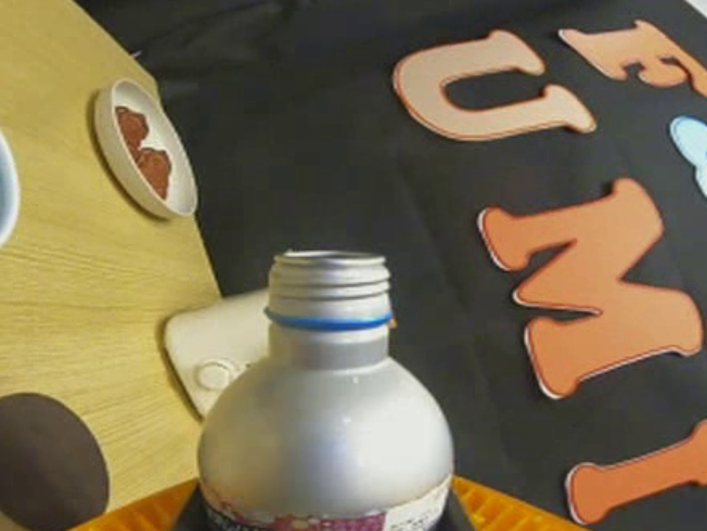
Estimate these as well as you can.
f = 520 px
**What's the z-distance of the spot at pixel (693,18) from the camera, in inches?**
about 33.8 inches

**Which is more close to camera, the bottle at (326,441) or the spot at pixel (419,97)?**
the bottle at (326,441)

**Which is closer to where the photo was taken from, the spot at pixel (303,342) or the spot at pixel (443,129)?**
the spot at pixel (303,342)

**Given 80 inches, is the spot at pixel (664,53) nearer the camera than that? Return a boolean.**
true

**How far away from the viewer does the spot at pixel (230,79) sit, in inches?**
about 36.6 inches

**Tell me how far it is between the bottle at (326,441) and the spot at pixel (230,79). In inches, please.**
about 38.2 inches

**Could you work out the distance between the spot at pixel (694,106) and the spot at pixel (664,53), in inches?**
about 5.7 inches

